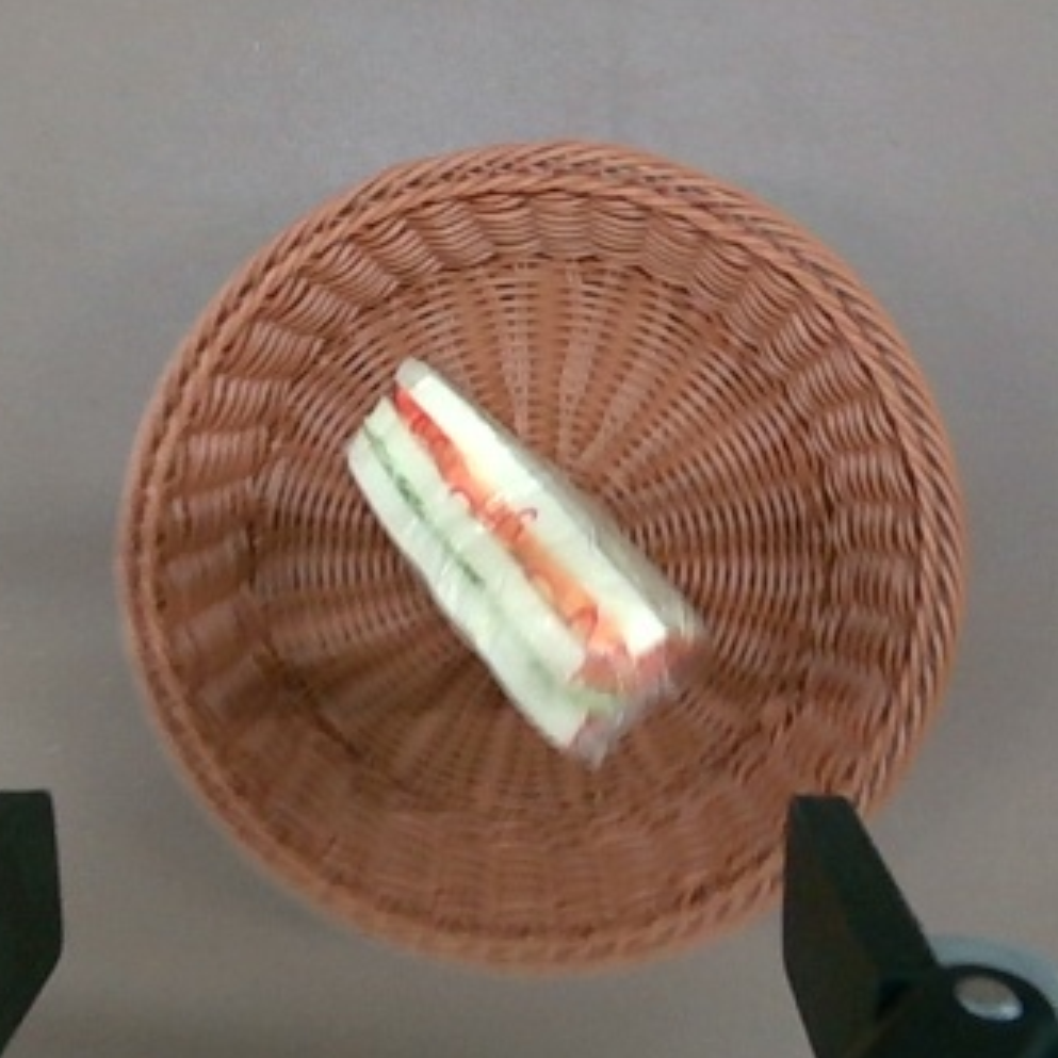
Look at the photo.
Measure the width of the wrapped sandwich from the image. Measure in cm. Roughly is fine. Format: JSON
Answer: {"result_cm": 6}
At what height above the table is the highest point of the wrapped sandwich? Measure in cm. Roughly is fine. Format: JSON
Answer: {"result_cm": 13}
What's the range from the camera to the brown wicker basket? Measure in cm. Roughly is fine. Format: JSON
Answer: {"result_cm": 46}
